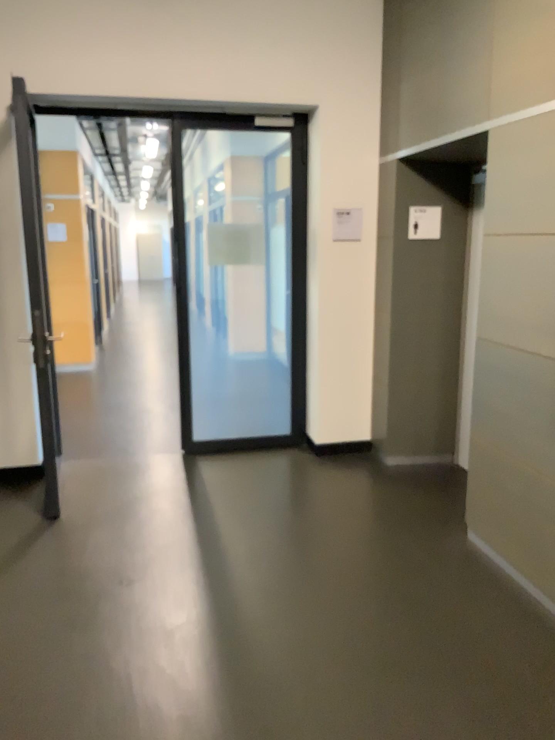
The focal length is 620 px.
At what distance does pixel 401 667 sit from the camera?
2.35m

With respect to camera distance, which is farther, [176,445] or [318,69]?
[176,445]

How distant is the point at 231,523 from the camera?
3.54 meters

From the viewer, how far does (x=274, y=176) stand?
450 cm

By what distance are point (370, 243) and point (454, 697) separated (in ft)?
9.79

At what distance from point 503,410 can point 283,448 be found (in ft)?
7.22

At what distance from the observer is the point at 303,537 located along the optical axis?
3355 mm

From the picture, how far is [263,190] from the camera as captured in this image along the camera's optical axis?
14.7ft

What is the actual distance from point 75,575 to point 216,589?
71cm

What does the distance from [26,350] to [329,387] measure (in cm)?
209

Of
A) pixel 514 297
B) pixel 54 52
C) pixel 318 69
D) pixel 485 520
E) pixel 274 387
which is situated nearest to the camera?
pixel 514 297

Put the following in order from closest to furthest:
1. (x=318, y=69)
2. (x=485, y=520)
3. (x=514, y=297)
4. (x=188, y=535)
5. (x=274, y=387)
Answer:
(x=514, y=297) → (x=485, y=520) → (x=188, y=535) → (x=318, y=69) → (x=274, y=387)

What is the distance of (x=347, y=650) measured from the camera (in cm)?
244

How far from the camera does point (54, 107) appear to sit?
12.7 ft

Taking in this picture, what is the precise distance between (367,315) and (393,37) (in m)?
1.81

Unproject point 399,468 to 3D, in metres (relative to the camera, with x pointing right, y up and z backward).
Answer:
(0.85, -0.74, -4.35)

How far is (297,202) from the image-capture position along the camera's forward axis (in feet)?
14.6

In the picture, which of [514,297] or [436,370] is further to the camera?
[436,370]

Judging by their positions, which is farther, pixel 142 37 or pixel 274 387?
pixel 274 387

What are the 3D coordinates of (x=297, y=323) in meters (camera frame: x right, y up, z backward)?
(0.16, 0.29, -4.69)

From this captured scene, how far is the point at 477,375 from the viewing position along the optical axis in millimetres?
3119

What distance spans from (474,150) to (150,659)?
10.3 feet

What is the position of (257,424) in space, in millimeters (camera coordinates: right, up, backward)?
(-148, -491, -4859)
